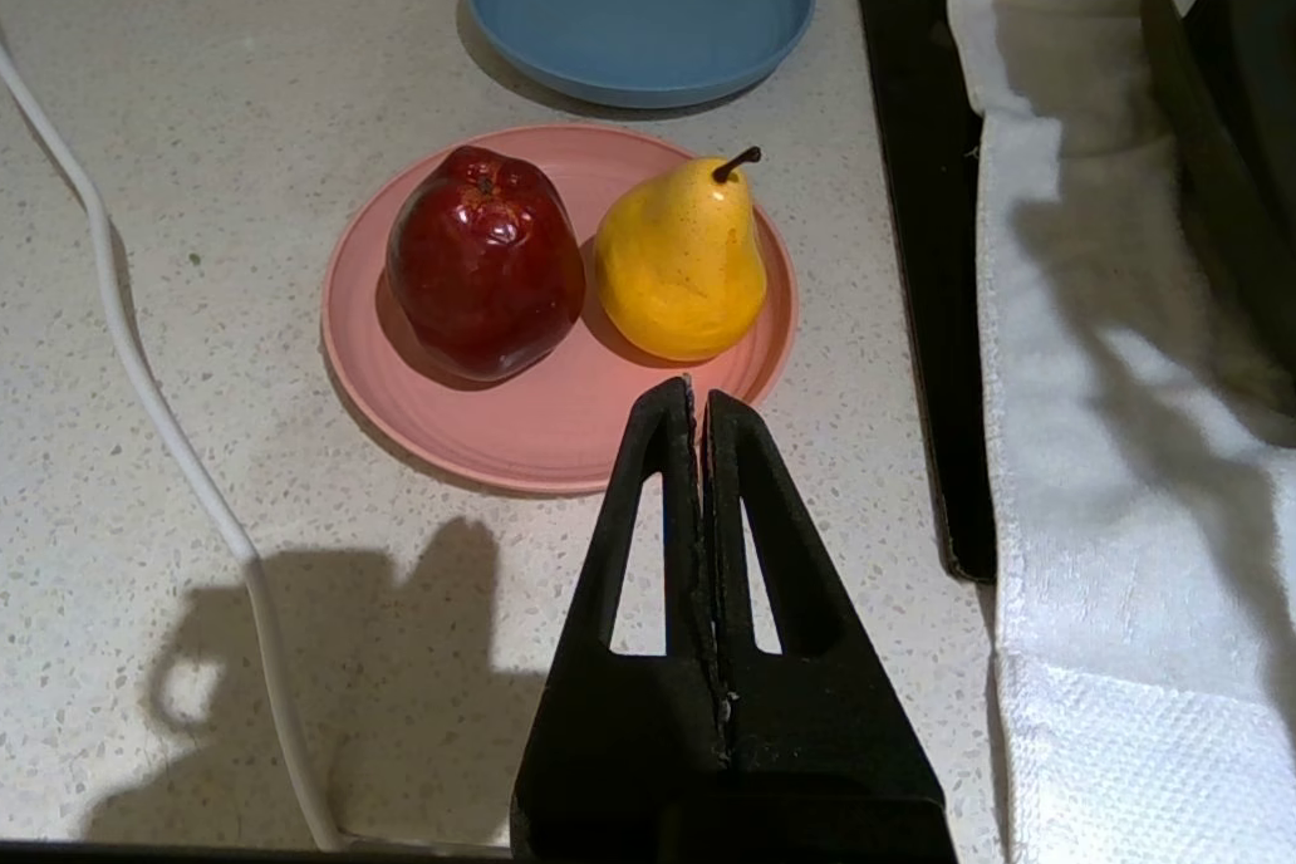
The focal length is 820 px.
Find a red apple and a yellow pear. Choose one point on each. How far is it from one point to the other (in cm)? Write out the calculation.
Red apple: pixel (486, 264), depth ≈ 28.0 cm
Yellow pear: pixel (682, 280), depth ≈ 30.4 cm
Offset in the image plane ≈ 6.9 cm
Depth offset = 30.4 - 28.0 = 2.4 cm
Straight-line distance = √(offset in the image plane² + depth offset²) = √(6.9² + 2.4²) = 7.3 cm
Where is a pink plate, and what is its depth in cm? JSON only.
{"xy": [520, 433], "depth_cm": 32.7}
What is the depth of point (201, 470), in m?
0.315
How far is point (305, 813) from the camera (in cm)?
25.6
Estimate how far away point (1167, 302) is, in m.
0.375
